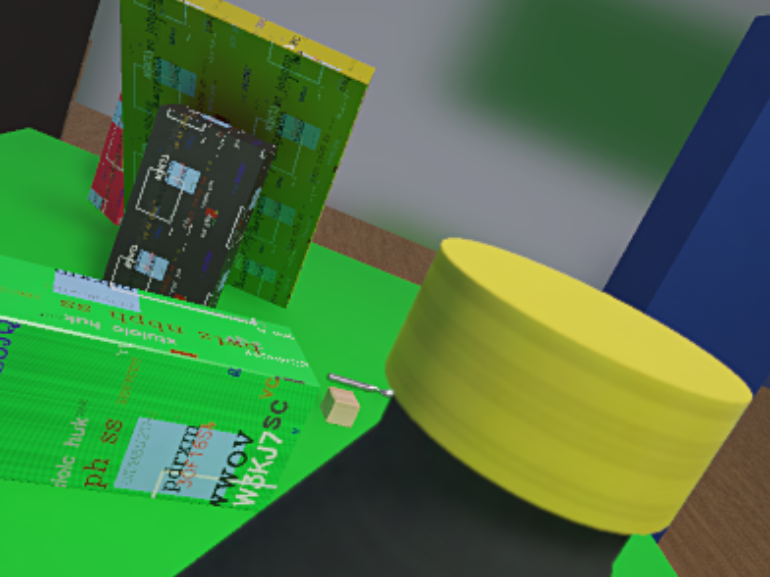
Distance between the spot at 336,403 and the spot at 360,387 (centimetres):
7.1
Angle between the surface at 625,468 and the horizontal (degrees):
90
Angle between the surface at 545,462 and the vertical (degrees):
0
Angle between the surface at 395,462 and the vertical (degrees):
0
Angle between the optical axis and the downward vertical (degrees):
75
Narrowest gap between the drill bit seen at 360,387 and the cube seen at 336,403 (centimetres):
4.1
